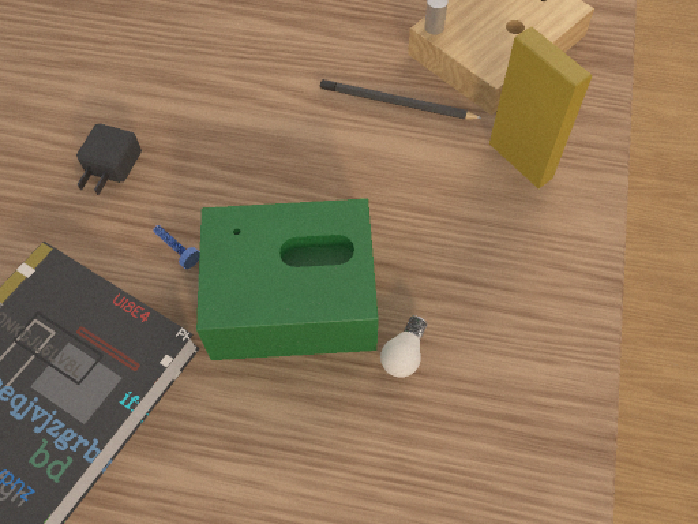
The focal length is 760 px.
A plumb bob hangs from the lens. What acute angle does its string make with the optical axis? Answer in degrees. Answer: 28
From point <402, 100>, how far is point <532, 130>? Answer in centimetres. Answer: 10.6
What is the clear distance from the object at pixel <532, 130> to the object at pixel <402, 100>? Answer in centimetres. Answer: 1.8
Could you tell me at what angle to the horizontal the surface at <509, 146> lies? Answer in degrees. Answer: 90
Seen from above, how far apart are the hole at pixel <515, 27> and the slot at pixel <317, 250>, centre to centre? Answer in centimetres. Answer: 24.0
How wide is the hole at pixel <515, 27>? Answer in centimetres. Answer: 1.4
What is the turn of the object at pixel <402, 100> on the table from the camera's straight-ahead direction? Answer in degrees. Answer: 72
